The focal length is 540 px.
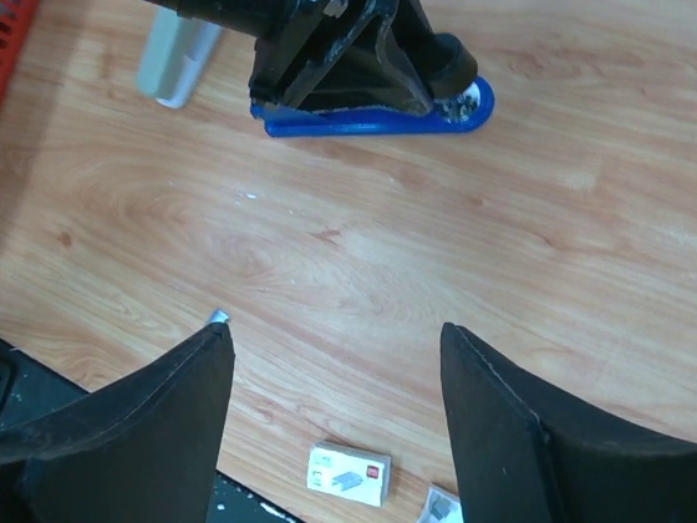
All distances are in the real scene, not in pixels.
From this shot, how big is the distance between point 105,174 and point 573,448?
1.639ft

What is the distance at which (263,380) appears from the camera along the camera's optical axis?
41.1 cm

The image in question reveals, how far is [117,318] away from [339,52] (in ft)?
1.124

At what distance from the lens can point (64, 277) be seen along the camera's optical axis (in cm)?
48.8

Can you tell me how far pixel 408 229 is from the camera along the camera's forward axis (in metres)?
0.385

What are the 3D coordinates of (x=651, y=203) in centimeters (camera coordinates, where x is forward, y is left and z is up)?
(33.6, -18.9, 3.6)

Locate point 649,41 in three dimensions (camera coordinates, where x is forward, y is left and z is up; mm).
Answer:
(346, -193, 141)

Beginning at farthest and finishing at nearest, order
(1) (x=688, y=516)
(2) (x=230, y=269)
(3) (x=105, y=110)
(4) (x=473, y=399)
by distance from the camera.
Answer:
(3) (x=105, y=110) > (2) (x=230, y=269) > (4) (x=473, y=399) > (1) (x=688, y=516)

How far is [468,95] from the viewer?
0.309 metres

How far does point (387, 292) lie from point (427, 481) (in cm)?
13.3

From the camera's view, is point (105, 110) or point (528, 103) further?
point (105, 110)

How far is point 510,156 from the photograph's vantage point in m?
0.367

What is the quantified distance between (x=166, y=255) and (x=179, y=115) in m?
0.123

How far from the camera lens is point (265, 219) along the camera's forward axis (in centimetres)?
42.4

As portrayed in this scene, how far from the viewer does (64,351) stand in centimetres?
47.9

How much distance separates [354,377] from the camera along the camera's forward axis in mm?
388

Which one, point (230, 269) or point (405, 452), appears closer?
point (405, 452)

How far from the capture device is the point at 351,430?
38.4cm

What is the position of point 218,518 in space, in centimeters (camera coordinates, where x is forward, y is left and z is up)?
(40.9, 10.1, -20.0)

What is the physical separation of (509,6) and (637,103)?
111 millimetres

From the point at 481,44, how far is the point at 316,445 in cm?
30.6

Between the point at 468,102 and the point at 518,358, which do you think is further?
the point at 518,358

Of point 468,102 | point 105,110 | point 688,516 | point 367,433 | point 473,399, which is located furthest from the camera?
point 105,110
